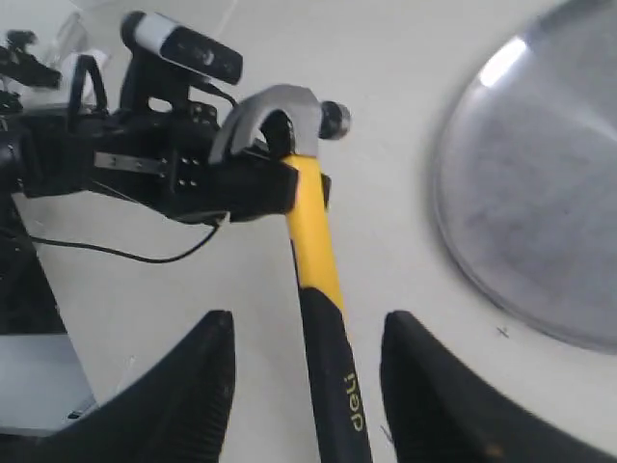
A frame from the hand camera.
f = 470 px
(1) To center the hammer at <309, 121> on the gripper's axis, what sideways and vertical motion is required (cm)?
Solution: right by 0.4cm and up by 2.9cm
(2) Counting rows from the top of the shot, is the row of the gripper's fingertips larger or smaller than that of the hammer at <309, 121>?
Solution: larger
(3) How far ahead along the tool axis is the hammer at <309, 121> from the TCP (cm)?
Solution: 15.4cm
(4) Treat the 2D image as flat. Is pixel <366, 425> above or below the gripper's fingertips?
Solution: below
